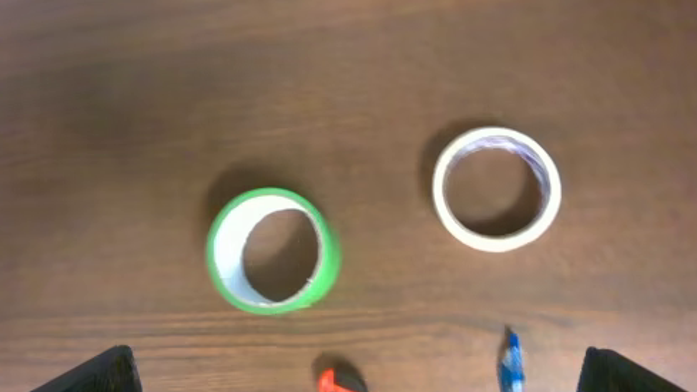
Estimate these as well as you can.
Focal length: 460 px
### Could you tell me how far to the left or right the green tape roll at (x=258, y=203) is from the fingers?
3.1 in left

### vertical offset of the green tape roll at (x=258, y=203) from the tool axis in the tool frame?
2.9 in down

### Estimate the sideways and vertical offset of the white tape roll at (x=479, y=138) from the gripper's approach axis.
3.4 in right; 1.3 in down

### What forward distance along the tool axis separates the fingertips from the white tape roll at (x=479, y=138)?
10.7 in

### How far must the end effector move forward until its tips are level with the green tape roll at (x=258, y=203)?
9.5 in

